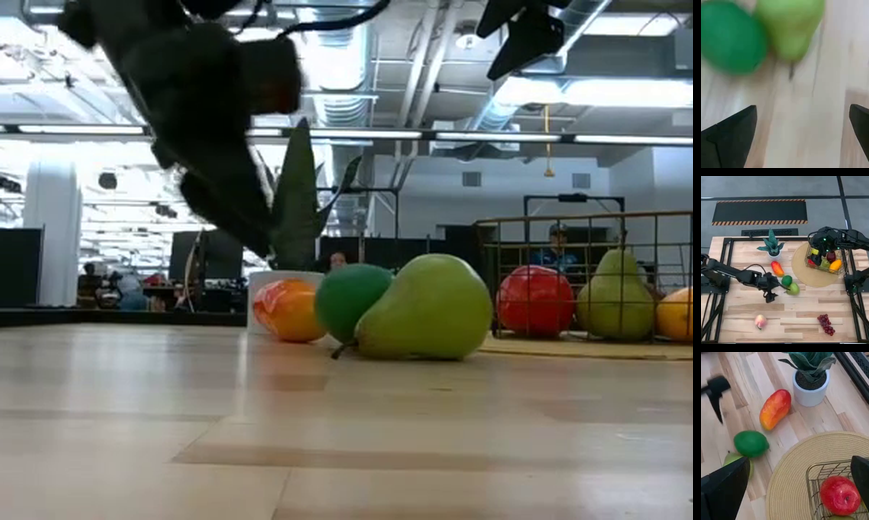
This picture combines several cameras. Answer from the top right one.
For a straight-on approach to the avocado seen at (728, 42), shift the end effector 6.5cm to the left and 4.6cm up.
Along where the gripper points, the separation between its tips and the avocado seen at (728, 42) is 4.4cm.
